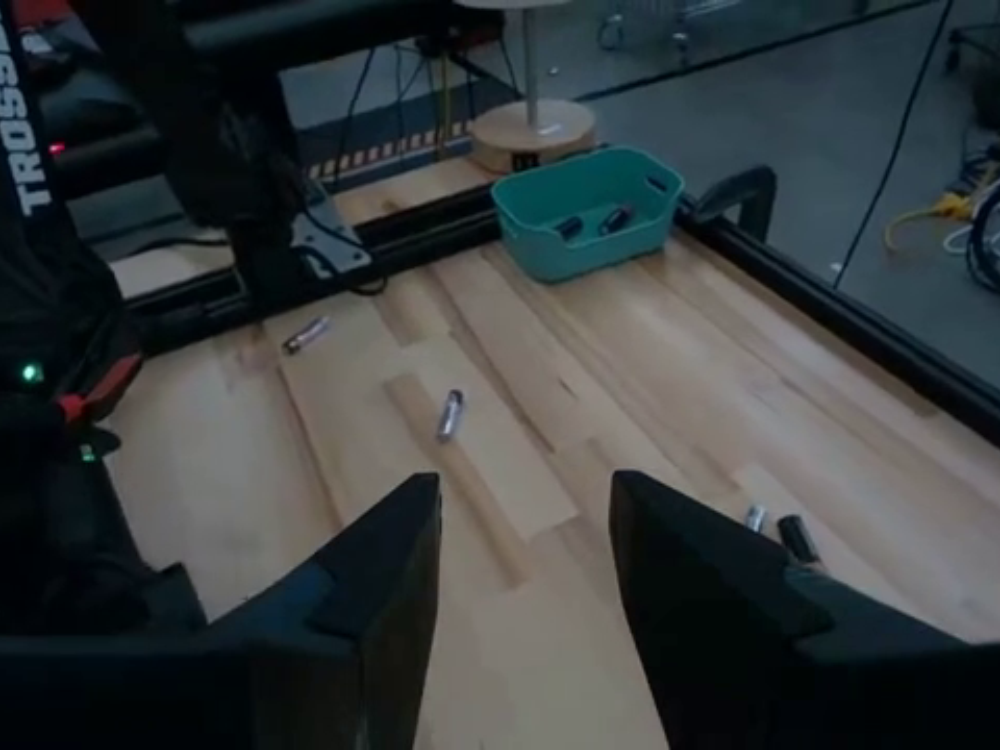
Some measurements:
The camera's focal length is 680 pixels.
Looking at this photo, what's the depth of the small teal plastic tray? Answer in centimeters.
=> Approximately 64.6 cm.
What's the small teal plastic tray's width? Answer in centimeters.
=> Approximately 16.5 cm.
